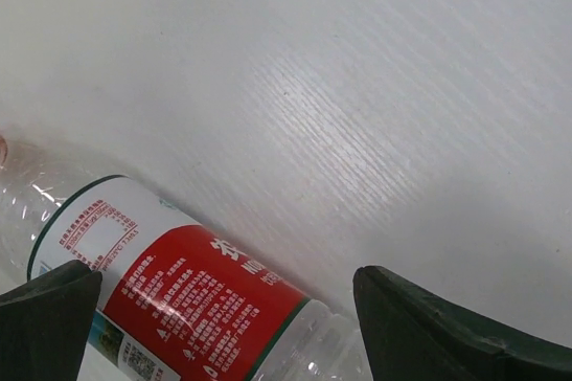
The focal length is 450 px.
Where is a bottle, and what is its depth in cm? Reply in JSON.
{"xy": [239, 351], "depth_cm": 13.8}
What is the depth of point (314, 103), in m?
0.193
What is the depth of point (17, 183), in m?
0.186
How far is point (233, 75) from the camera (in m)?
0.207
